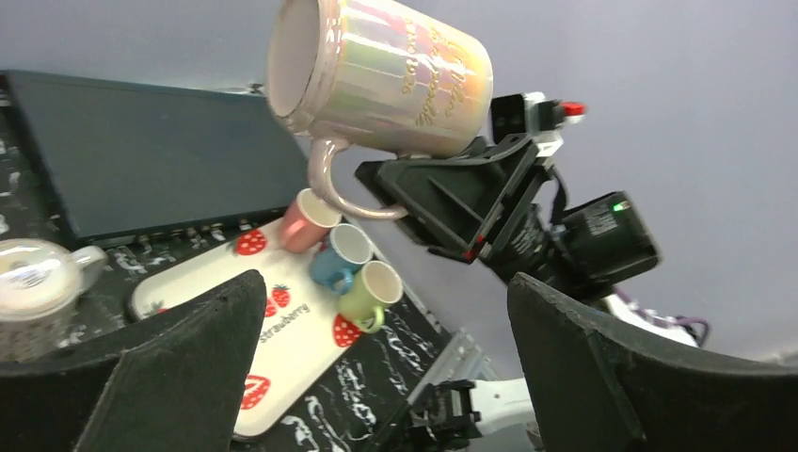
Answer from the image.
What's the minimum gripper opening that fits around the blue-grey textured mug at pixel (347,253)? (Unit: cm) 6.5
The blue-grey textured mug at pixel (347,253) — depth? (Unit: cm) 69.8
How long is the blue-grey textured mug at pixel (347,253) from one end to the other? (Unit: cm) 11.5
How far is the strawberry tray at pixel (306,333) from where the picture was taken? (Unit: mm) 658
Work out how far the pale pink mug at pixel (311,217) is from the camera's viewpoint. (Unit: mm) 696
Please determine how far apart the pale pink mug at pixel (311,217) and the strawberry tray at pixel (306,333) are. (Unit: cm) 19.4
